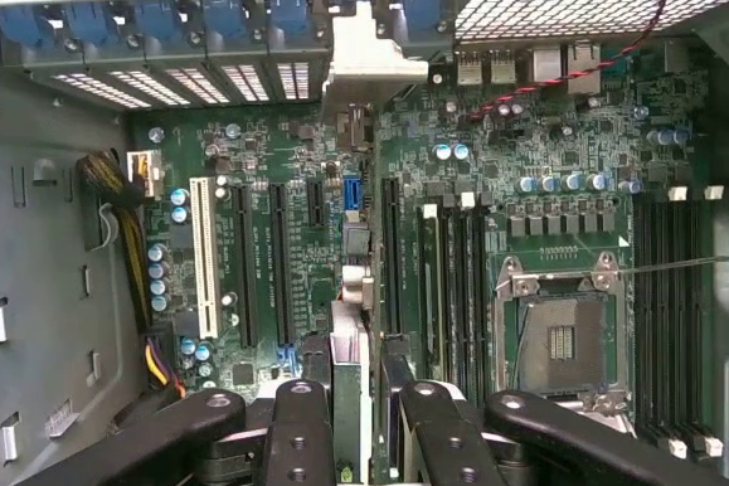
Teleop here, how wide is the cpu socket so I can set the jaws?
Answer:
Around 3.0 inches.
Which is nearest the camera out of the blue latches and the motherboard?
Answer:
The blue latches.
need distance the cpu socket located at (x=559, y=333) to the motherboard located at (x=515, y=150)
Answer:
Around 4.2 inches.
